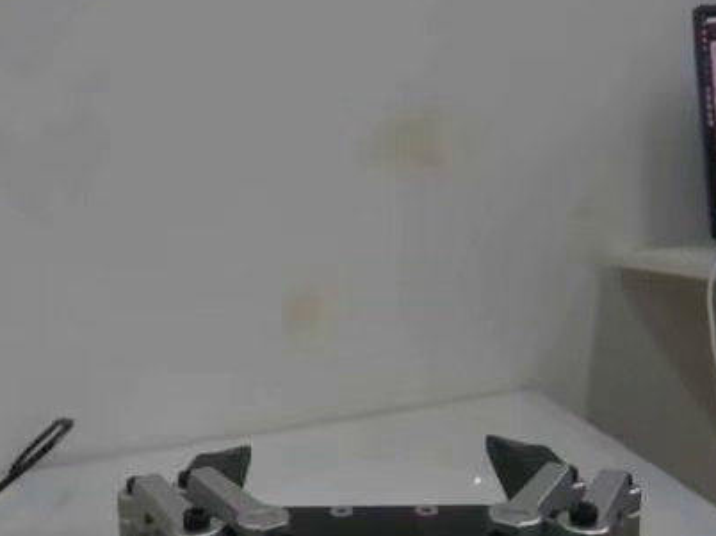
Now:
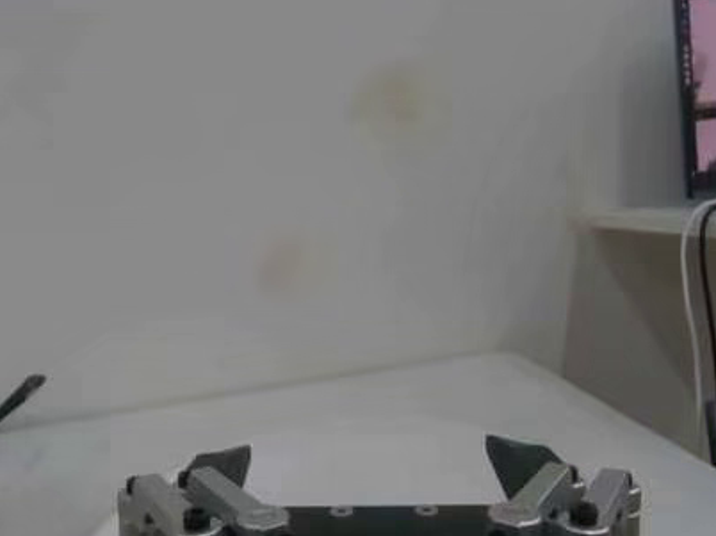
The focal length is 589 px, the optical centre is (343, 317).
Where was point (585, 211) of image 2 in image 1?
[608, 250]
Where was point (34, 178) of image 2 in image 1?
[65, 225]
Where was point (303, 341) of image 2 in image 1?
[326, 381]
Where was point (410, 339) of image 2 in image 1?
[432, 379]
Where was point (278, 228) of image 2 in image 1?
[301, 271]
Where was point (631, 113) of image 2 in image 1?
[654, 152]
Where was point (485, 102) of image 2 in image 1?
[506, 144]
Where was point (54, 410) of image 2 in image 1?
[82, 448]
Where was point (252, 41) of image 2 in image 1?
[276, 90]
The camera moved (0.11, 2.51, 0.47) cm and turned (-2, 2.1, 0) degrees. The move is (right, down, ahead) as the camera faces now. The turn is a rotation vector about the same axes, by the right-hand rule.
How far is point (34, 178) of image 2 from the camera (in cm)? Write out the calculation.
Match in image 1: (65, 225)
Lens distortion: small
Corrected for the turn = (65, 225) rotated by (2, -2.1, 0) degrees = (36, 202)
Disparity in y = 202 − 178 = 24 px
Pixels from centre = 202 − 317 = -115 px
Depth = (focal length × move down − pixels from centre × move ahead) / disparity = (589 × 2.51 − (-115) × 0.47) / 24 = (1478.39 − (-54.05)) / 24 = 1532.44 / 24 = 63.9 cm
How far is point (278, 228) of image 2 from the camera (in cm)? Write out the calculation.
Match in image 1: (301, 271)
Lens distortion: small
Corrected for the turn = (301, 271) rotated by (2, -2.1, 0) degrees = (279, 250)
Disparity in y = 250 − 228 = 22 px
Pixels from centre = 250 − 317 = -67 px
Depth = (focal length × move down − pixels from centre × move ahead) / disparity = (589 × 2.51 − (-67) × 0.47) / 22 = (1478.39 − (-31.49)) / 22 = 1509.88 / 22 = 68.6 cm
